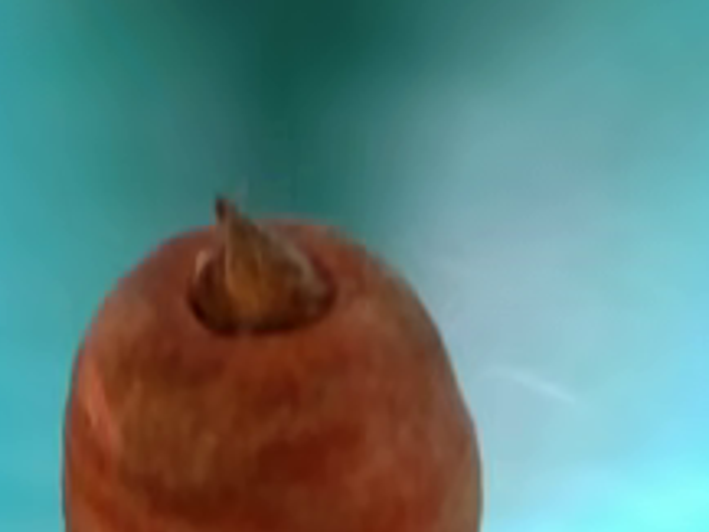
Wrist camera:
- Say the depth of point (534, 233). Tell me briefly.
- The z-distance from the camera to point (534, 233) is 14.1 cm.
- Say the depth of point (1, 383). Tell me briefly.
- The z-distance from the camera to point (1, 383) is 16.3 cm.
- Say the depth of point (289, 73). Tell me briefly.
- The z-distance from the camera to point (289, 73) is 13.2 cm.
